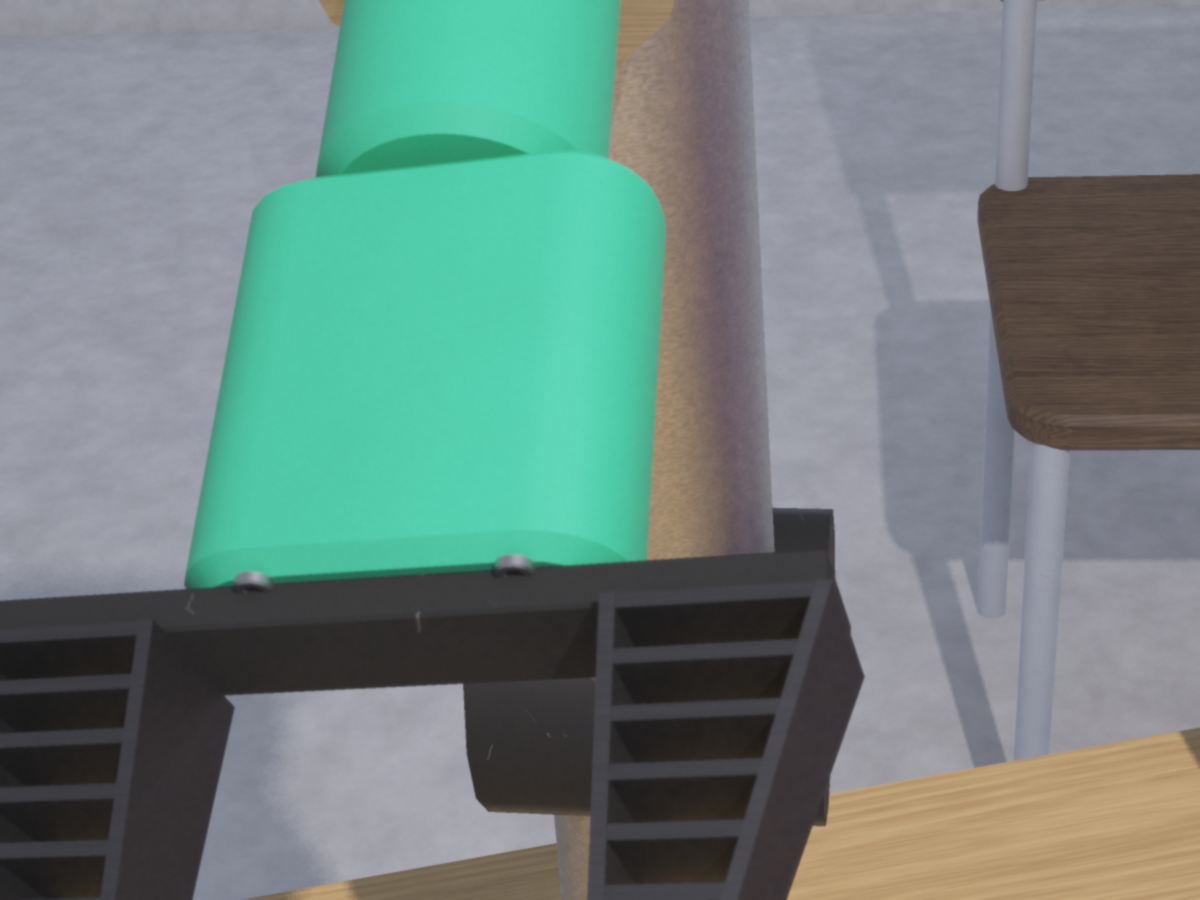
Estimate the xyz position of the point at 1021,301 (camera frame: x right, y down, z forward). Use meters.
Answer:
(0.332, -0.117, 1.661)

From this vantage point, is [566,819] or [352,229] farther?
[566,819]

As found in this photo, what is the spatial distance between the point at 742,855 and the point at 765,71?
3173 mm

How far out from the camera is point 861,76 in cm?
328.7

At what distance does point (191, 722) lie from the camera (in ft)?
0.89

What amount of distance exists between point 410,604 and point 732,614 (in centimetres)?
4.0

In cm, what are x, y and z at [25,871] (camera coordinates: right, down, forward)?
(-7.0, 5.1, 25.6)

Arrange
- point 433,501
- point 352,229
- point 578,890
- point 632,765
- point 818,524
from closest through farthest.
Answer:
point 632,765 → point 433,501 → point 352,229 → point 818,524 → point 578,890

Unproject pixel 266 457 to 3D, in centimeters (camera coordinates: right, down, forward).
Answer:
(-4.3, 0.1, 26.9)

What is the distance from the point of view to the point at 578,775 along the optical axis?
50.6cm

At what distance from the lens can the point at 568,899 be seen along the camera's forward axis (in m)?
0.56

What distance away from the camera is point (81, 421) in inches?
98.89

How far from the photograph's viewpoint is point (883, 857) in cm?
73.7

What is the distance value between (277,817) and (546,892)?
1.20m

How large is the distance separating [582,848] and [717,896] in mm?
316

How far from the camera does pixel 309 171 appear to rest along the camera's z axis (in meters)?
3.10

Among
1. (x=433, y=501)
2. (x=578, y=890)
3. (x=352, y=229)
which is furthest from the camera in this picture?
(x=578, y=890)

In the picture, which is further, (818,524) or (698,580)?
(818,524)

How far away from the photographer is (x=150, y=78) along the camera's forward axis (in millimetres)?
3460

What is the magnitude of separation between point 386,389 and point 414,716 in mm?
1753

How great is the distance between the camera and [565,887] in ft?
1.84

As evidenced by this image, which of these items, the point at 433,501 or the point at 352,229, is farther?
the point at 352,229

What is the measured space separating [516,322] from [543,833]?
1.62m
